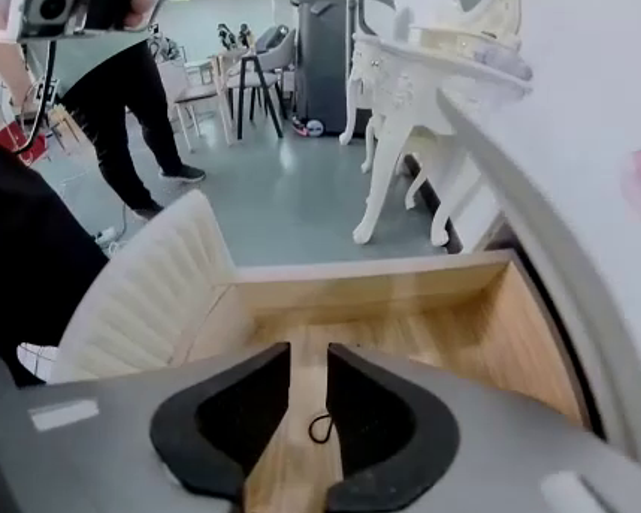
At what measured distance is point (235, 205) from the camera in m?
1.136

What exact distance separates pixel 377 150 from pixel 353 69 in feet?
2.610

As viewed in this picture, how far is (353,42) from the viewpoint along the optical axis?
41.67 inches

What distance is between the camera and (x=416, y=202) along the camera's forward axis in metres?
1.185

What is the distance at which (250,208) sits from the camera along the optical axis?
1.130 metres

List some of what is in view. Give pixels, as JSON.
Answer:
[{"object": "drawer", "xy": [501, 320]}]

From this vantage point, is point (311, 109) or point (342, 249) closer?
point (342, 249)

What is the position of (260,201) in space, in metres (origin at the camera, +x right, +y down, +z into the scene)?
(-0.323, -0.298, 1.166)

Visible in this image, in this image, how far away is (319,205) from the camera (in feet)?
3.790

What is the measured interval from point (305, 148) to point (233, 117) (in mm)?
797

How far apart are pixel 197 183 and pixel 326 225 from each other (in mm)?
858

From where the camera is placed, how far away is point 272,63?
1190mm

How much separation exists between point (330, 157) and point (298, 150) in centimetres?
25.1

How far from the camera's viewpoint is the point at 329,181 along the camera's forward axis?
1275 mm

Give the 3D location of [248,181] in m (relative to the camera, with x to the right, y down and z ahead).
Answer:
(-0.428, -0.444, 1.258)

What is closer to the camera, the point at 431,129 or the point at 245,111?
the point at 431,129

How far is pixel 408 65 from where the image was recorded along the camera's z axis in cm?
44.9

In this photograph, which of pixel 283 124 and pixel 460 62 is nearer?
pixel 460 62
